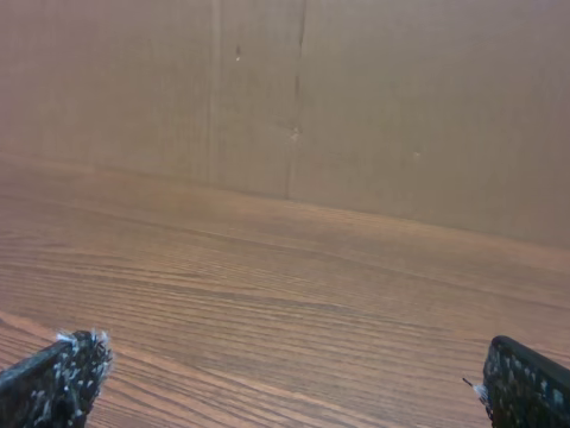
From this vantage point, how far off is the spot at (x=190, y=345), in cm?
~34.6 centimetres
How much distance separates the camera from the spot at (x=498, y=306), in cm?
~42.3 centimetres
how much deeper in the frame is the spot at (x=184, y=75) than the spot at (x=18, y=406)
(in cm)
~56.3 centimetres
